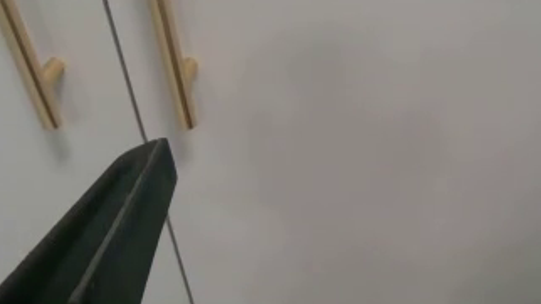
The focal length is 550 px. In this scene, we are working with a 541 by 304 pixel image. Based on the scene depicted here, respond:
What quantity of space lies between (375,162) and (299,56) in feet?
0.28

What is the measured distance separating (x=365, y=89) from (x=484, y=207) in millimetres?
124

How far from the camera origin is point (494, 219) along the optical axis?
14.03 inches

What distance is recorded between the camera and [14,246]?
40.6cm

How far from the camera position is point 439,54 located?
28.8cm

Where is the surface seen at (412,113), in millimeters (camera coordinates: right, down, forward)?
(82, -23, 311)

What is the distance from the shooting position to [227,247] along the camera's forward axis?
39.3 centimetres

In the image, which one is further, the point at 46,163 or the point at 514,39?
the point at 46,163

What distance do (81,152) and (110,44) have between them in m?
0.08

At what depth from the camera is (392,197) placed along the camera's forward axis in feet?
1.16

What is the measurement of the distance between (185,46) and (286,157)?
0.293 ft

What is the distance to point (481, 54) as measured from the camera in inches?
11.25

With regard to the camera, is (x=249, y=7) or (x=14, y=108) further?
(x=14, y=108)

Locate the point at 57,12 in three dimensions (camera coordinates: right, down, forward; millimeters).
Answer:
(-107, -70, 294)

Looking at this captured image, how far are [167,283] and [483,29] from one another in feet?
0.94

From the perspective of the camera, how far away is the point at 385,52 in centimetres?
29.0

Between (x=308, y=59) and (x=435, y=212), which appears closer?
(x=308, y=59)

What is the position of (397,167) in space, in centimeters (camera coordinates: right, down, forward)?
(7.9, 0.9, 33.6)

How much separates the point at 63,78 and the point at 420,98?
19.9cm

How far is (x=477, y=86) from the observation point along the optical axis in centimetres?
29.7

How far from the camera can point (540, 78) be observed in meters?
0.29
